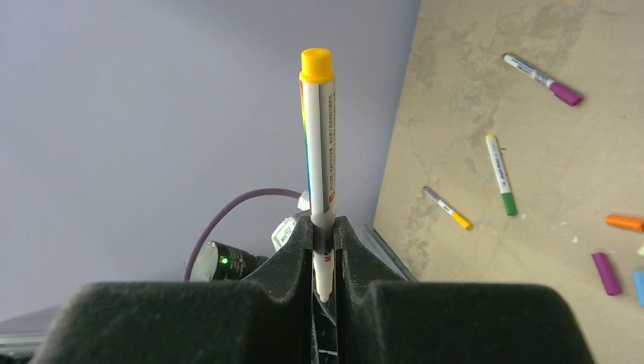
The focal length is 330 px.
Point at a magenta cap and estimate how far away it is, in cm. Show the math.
Position in the image: (571, 98)
Endpoints: (551, 84), (579, 103)
Size in pixels = √((579 - 551)² + (103 - 84)²) = 34 px
Actual size ≈ 3.9 cm
Depth = focal length × actual size / size in pixels = 330 × 3.9 / 34 = 37.9 cm
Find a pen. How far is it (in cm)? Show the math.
Position in the image: (490, 139)
Endpoints: (489, 134), (512, 215)
Size in pixels = √((512 - 489)² + (215 - 134)²) = 84 px
Actual size ≈ 12.3 cm
Depth = focal length × actual size / size in pixels = 330 × 12.3 / 84 = 48.3 cm
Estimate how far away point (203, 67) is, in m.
0.666
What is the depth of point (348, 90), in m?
0.754
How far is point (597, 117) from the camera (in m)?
0.346
